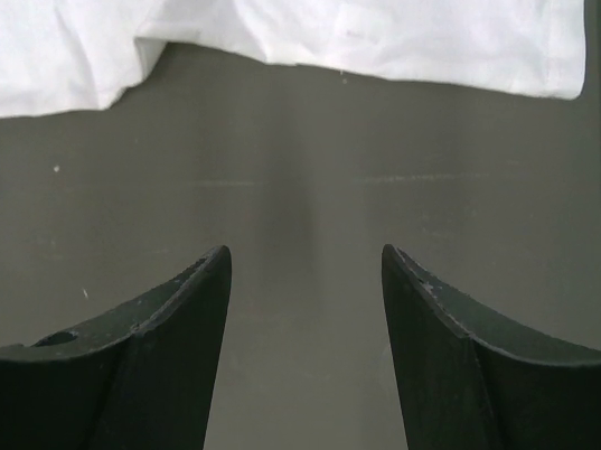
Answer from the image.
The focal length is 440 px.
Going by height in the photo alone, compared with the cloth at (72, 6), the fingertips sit lower.
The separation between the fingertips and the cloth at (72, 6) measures 203mm.
